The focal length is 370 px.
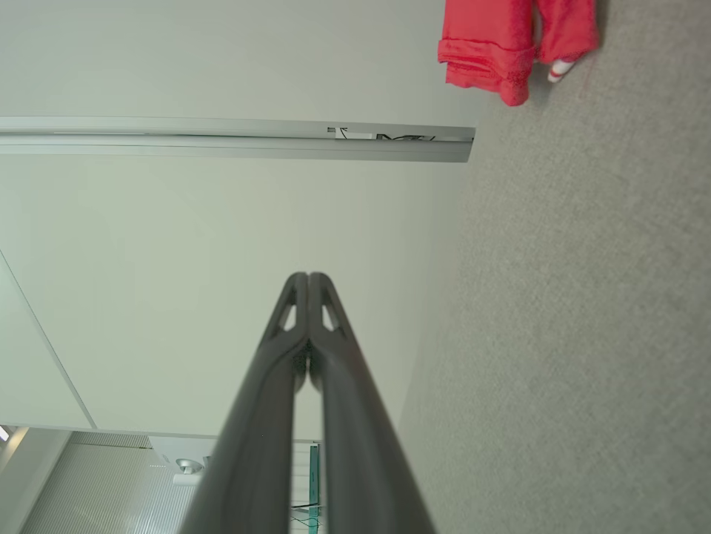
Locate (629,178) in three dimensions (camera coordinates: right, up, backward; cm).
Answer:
(12.7, 4.1, -18.0)

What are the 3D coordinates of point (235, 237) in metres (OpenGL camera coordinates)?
(-0.260, 0.065, -0.762)

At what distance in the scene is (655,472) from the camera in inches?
6.44

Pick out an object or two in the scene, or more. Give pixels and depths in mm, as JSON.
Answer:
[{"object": "table", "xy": [619, 333], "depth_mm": 183}, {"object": "garment", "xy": [492, 44], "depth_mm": 242}]

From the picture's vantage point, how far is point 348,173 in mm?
697

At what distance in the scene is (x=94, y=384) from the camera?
102.7cm

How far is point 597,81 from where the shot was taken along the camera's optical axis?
0.201m

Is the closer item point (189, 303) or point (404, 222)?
point (404, 222)

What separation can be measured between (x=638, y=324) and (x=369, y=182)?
1.897 feet

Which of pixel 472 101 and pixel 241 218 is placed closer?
pixel 472 101

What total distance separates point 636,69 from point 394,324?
0.802 metres

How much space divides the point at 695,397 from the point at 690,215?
70 mm

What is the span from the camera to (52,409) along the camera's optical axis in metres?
1.071

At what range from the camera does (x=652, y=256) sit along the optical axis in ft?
0.551

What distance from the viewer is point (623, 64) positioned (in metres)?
0.183

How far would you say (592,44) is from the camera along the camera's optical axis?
195 millimetres

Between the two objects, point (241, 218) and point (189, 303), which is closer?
point (241, 218)

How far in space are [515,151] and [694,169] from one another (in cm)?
14.3
